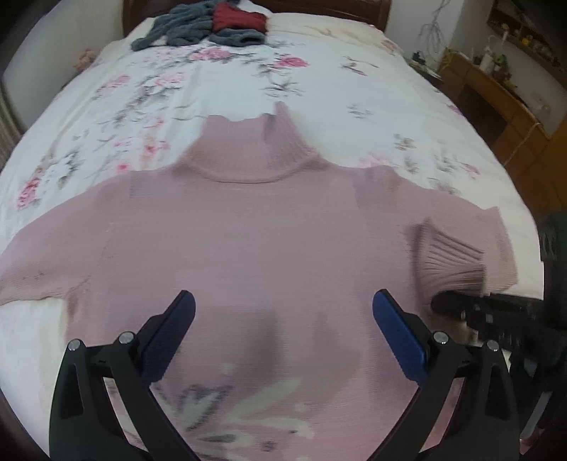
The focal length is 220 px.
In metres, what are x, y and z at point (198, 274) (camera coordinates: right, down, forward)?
(-0.083, 0.039, 0.194)

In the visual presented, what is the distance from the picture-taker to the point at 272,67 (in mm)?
429

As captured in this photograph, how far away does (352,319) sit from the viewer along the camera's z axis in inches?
7.23

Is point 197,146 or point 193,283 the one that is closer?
point 193,283

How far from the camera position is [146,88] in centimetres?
36.2

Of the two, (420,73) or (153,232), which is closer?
(153,232)

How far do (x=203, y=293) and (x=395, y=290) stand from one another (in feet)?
0.612

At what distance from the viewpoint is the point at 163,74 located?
0.393 metres

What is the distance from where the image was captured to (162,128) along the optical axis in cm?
29.7

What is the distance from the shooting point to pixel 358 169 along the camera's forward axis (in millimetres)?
268

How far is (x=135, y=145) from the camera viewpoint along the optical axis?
0.895 ft

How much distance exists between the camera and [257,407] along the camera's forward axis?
0.456ft

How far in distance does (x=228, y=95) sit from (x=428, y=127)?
16.94 inches

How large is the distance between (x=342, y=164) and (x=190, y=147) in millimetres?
200

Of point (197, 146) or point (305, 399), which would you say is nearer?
point (305, 399)

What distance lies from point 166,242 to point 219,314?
95 millimetres

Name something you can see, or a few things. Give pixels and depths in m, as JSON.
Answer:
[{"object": "pink sweater", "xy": [247, 231], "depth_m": 0.222}]

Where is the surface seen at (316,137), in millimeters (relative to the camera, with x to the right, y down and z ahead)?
(47, -144, 303)
